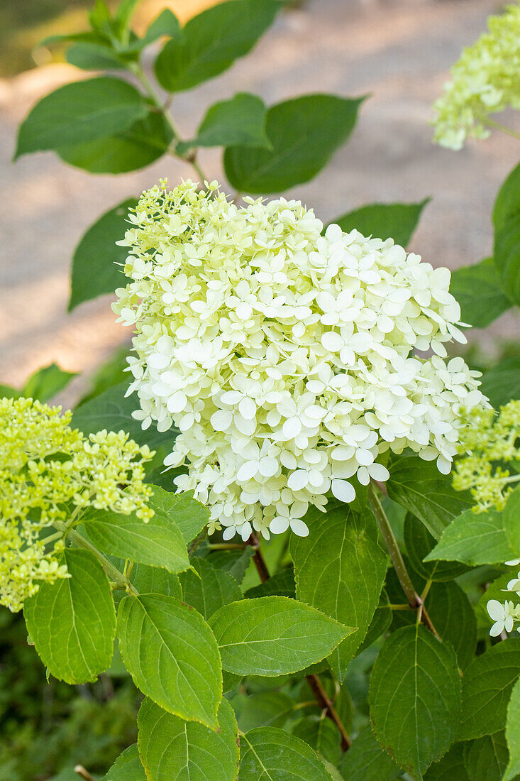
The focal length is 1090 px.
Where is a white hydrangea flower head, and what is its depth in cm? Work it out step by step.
Position in the image: (286, 353)
Edges: (123, 241), (448, 468)
Span in pixels = √((448 − 123)² + (468 − 241)²) = 396 px
True span ≈ 18.6 cm
Depth = focal length × true span / span in pixels = 1090 × 18.6 / 396 = 51.2 cm
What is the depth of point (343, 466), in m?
0.503
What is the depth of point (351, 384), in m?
0.502
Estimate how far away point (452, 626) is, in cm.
64.3
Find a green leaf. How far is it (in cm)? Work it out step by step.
Position in the image: (340, 572)
Edges: (335, 507), (342, 680)
Span in pixels = √((342 − 335)² + (680 − 507)²) = 173 px
True span ≈ 8.5 cm
Depth = focal length × true span / span in pixels = 1090 × 8.5 / 173 = 53.6 cm
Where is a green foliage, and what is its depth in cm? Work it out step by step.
Position in the image: (74, 620)
Edges: (70, 682), (76, 552)
Span in pixels = √((76 − 70)² + (682 − 552)²) = 130 px
True span ≈ 5.6 cm
Depth = focal length × true span / span in pixels = 1090 × 5.6 / 130 = 47.0 cm
